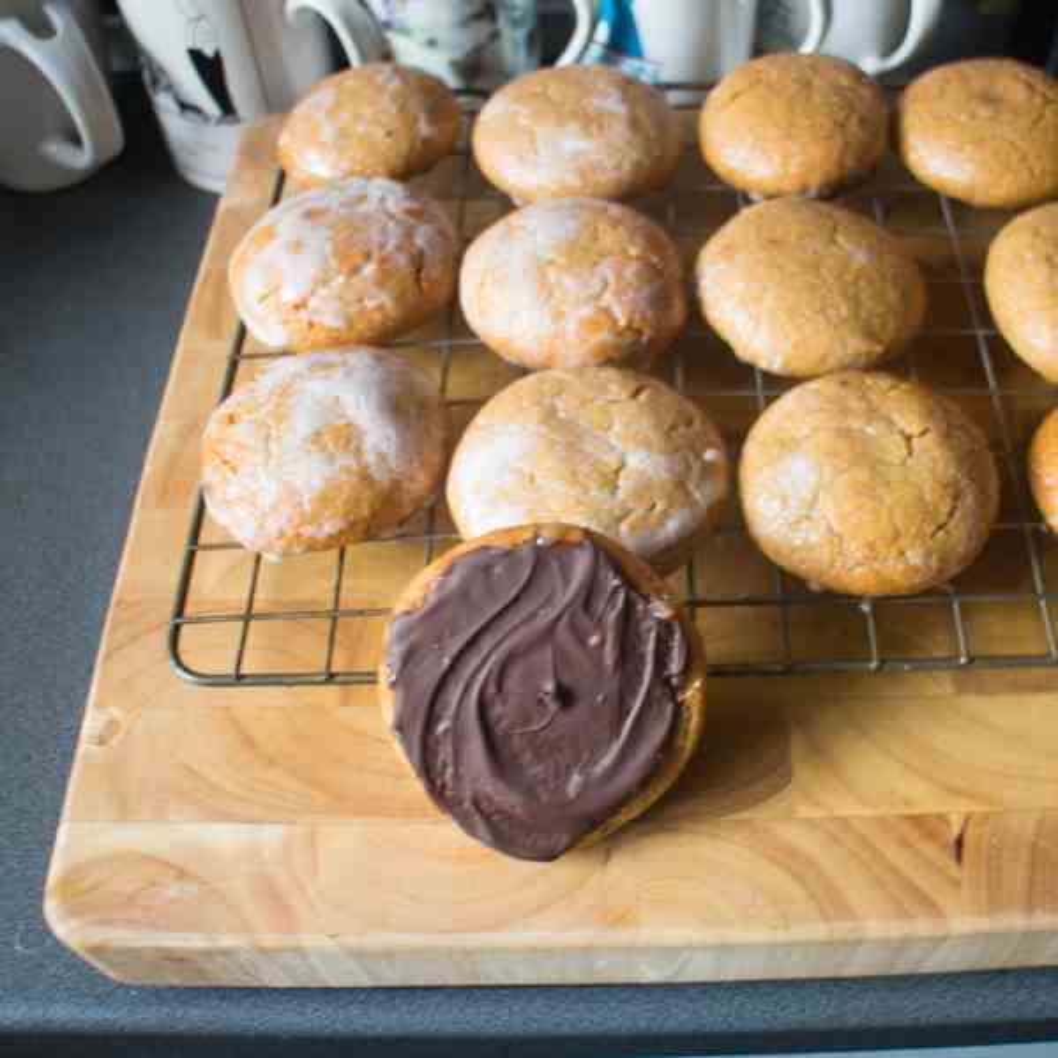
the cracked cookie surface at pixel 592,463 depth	42 centimeters
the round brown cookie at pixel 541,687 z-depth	39 centimeters
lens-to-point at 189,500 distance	46 centimeters
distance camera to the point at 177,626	43 centimeters
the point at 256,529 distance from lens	43 centimeters
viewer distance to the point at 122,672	43 centimeters
